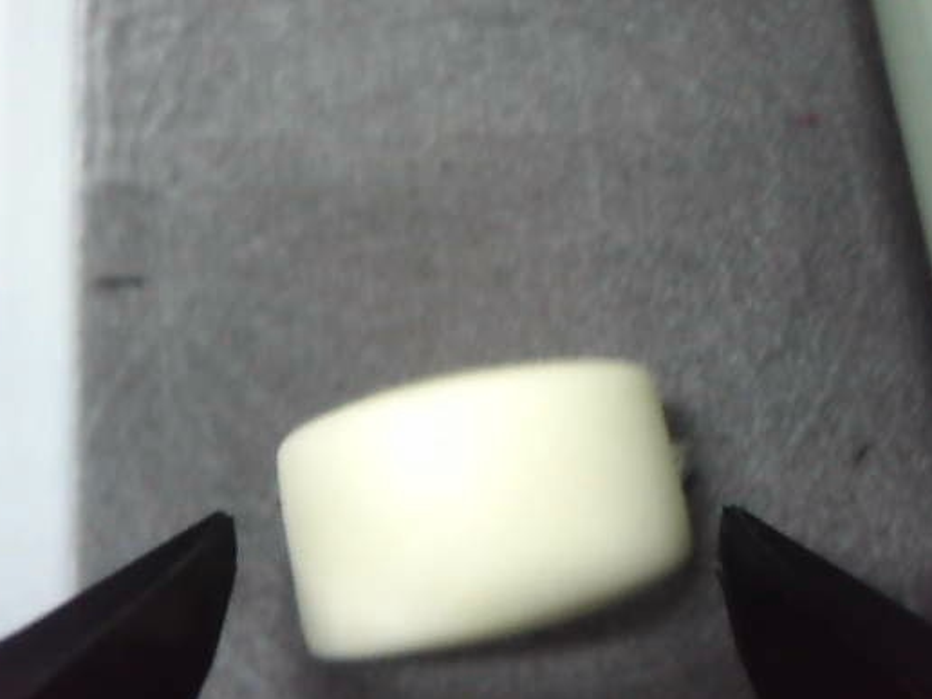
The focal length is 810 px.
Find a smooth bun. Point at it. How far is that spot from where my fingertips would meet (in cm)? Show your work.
Where the fingertips would meet: pixel (483, 537), depth ≈ 12.3 cm
Smooth bun: pixel (484, 504), depth ≈ 11.4 cm
Ahead = object depth - fingertip depth = 11.4 - 12.3 = -0.9 cm
Right of the fingertips ≈ 0.0 cm
Down from the fingertips ≈ -0.7 cm
Straight-line distance = √(ahead² + right² + down²) = √((-0.9)² + 0.0² + (-0.7)²) = 1.1 cm
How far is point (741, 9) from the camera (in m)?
0.17
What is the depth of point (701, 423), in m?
0.15
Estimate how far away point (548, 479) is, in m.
0.12
